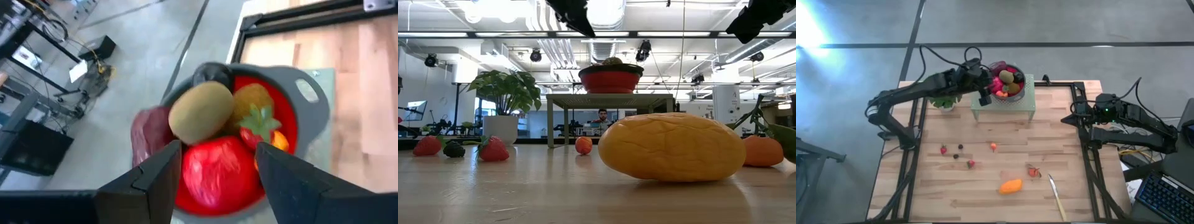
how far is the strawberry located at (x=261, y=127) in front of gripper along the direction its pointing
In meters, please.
About 0.072 m, forward only.

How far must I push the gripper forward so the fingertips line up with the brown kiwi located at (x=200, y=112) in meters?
The brown kiwi located at (x=200, y=112): 0.089 m.

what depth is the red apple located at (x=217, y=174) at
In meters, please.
0.181 m.

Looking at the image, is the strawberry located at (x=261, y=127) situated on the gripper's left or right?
Hmm, right.

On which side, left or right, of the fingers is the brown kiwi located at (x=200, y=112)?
Easy: left.

